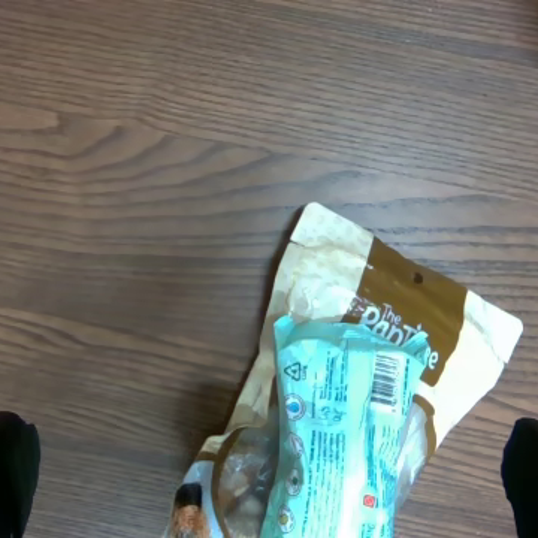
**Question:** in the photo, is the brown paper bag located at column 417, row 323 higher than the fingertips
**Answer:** Yes.

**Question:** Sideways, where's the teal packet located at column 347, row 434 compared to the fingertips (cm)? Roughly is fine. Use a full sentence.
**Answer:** Relative to the jaws, the side-to-side position of the teal packet located at column 347, row 434 is 4 cm right.

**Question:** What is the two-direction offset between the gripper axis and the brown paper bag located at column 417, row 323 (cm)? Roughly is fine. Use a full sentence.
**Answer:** The in-plane displacement from the gripper axis to the brown paper bag located at column 417, row 323 amounts to 9 cm right and 7 cm down.

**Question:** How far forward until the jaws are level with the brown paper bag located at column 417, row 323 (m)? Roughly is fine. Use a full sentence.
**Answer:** Along the tool axis, the brown paper bag located at column 417, row 323 sits beyond the tool tip by 0.16 m.

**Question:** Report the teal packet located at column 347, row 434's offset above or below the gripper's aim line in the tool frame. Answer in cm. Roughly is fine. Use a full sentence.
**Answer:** The TCP, moving up or down in gripper coordinates to center on the teal packet located at column 347, row 434, needs to go 10 cm down.

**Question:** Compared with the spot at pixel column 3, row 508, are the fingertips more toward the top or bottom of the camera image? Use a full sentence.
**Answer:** The fingertips are nearer the top of the camera image than the spot at pixel column 3, row 508.

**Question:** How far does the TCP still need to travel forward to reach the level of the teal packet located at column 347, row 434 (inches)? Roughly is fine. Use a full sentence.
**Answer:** The fingertips would come level with the teal packet located at column 347, row 434 after a forward move of 4 in.

